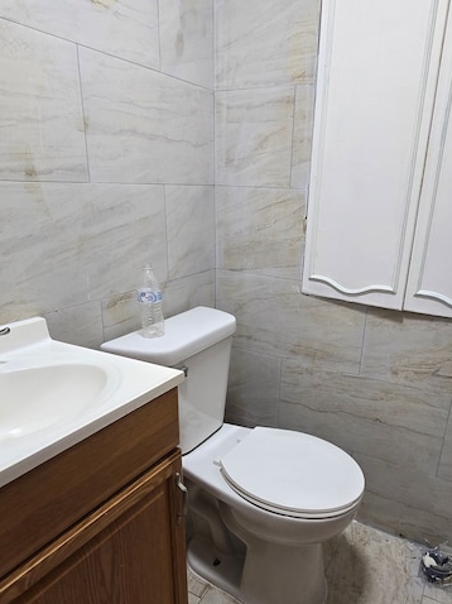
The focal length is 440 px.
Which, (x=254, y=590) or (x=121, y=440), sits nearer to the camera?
(x=121, y=440)

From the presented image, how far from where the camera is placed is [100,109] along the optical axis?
119 cm

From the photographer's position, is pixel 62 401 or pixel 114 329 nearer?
pixel 62 401

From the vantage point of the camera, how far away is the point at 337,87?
1.34 meters

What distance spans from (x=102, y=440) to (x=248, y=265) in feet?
3.24

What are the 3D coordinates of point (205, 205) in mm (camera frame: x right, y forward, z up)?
(-65, 1581, 322)

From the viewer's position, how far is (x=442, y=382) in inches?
52.3

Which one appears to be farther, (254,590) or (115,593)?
(254,590)

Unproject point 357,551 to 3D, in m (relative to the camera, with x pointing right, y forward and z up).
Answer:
(0.46, 1.45, -0.88)

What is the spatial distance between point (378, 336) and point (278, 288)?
0.38 metres

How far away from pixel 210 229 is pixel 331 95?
22.5 inches

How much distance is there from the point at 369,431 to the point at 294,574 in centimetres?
54

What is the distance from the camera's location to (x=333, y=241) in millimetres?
1420

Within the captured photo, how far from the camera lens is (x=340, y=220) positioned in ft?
4.58

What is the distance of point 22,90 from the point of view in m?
1.03

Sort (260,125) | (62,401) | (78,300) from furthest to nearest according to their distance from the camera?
1. (260,125)
2. (78,300)
3. (62,401)

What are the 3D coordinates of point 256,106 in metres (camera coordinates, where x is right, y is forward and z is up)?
(0.11, 1.49, 0.61)

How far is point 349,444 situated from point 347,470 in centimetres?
36

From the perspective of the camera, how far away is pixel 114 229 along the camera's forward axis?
1263 mm

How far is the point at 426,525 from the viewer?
144 cm

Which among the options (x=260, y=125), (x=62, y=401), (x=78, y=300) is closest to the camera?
(x=62, y=401)

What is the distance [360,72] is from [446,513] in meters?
1.41

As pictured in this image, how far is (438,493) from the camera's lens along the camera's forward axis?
4.58ft
